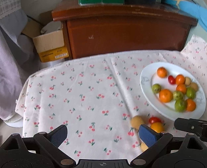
Question: Find out if the cherry-print tablecloth at (78, 97) is farther than 40cm from the camera
Return a boolean.
Answer: false

Question: Depth to the point at (171, 58), please. Answer in centimetres. Reply in plain English.
Answer: From where the picture was taken, the point at (171, 58) is about 39.4cm away.

Question: Is it the wooden cabinet at (124, 36) or the point at (24, 162) that's farther from the camera? Reply in plain English.
Answer: Between the wooden cabinet at (124, 36) and the point at (24, 162), the greater distance from the camera belongs to the wooden cabinet at (124, 36).

Question: Tell me the distance from the camera to the point at (169, 117). Answer in centimetres. Reply in plain English.
Answer: The point at (169, 117) sits 22.6cm from the camera.

Question: What distance is the point at (46, 125) from the camera at? Answer in centimetres. Reply in plain English.
Answer: The camera's distance to the point at (46, 125) comes out to 22.8cm.

Question: Please tell me the depth of the point at (123, 161) as seen from the camera. Answer in centimetres. Reply in plain English.
Answer: Measured from the camera, the point at (123, 161) is 5.7cm away.

